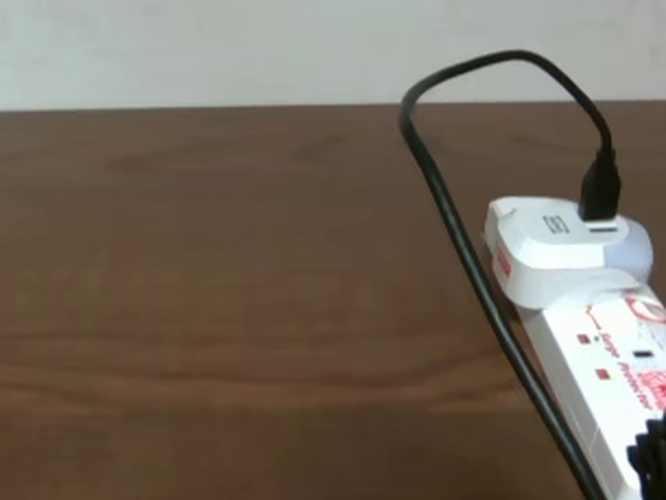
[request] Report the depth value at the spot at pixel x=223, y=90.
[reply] Close to 61 centimetres.
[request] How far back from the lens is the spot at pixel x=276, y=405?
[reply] Roughly 32 centimetres.
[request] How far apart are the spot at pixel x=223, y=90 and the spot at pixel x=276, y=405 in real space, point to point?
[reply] It comes to 36 centimetres.
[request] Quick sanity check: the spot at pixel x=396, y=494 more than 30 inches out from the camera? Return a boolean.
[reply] False
